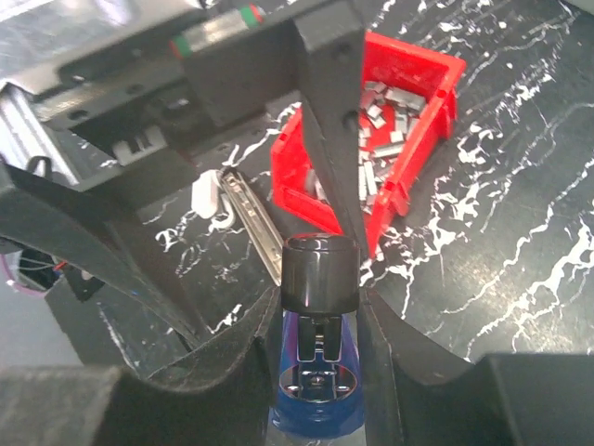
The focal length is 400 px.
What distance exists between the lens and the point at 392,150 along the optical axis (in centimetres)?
40.4

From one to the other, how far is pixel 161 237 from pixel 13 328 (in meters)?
0.252

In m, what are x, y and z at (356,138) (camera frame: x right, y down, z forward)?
(0.026, -0.036, 0.171)

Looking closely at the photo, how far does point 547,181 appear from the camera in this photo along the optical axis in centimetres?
34.6

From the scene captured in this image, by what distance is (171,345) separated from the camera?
46.1 centimetres

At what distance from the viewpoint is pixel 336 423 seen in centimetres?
13.0

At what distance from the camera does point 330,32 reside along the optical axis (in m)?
0.130

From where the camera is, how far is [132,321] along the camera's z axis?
19.26 inches

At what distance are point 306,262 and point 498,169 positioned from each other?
0.307 metres

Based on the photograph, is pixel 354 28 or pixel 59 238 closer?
pixel 354 28

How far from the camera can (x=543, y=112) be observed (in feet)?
1.186

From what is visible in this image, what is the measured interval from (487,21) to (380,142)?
0.170 m

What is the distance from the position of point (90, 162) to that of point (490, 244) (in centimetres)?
53.0

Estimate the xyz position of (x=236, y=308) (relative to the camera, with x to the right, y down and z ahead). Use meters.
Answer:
(-0.064, 0.091, 0.438)

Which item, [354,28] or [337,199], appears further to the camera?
[337,199]

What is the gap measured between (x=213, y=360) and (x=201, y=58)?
9.5 centimetres

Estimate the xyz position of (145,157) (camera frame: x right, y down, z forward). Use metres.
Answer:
(-0.064, -0.028, 0.176)

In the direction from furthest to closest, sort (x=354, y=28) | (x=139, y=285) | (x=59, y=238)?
(x=139, y=285) > (x=59, y=238) > (x=354, y=28)

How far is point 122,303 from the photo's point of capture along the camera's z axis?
50.2cm

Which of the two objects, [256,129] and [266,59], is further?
[256,129]

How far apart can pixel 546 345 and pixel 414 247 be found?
137 mm

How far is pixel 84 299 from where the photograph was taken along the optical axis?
0.521 metres

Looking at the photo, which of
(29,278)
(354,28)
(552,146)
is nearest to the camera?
(354,28)
